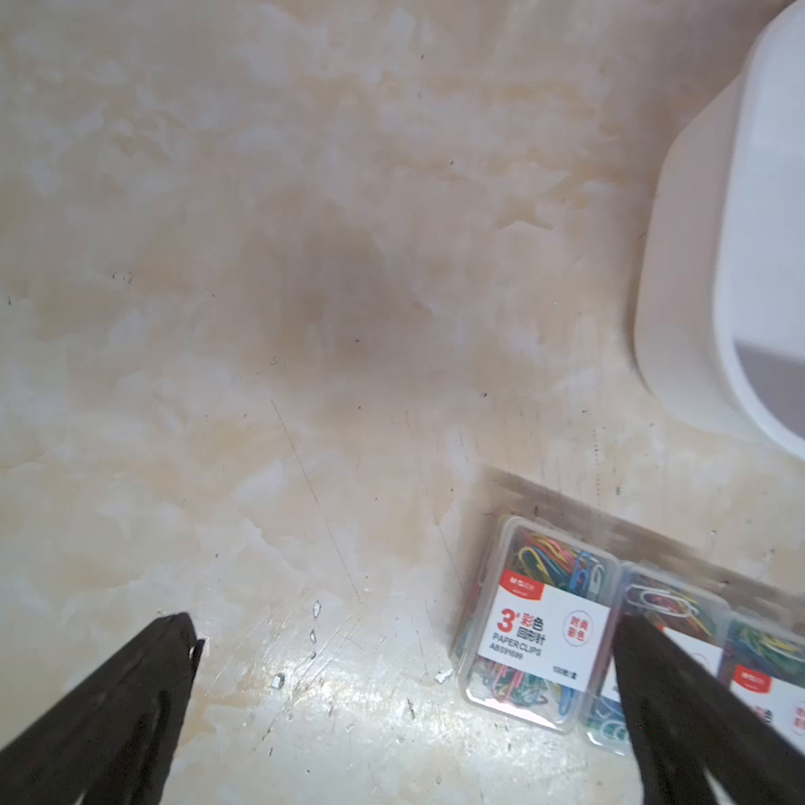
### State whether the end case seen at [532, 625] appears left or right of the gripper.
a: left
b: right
b

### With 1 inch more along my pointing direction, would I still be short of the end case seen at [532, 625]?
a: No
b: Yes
b

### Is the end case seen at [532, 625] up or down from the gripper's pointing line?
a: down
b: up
a

